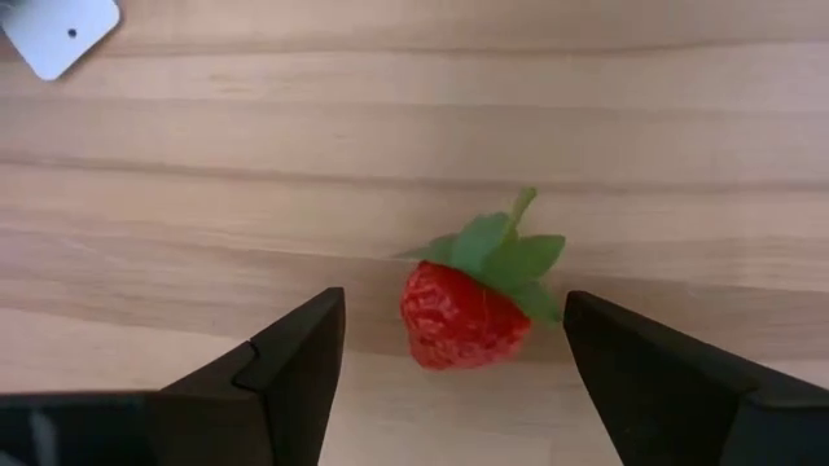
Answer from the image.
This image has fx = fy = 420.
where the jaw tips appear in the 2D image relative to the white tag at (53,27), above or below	Below
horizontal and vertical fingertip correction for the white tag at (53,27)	Left 5.2 inches, up 2.9 inches
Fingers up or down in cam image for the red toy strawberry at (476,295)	Up
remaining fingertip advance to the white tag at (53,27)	2.4 inches
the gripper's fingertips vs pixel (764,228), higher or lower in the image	Lower
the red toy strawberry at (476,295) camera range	3.7 inches
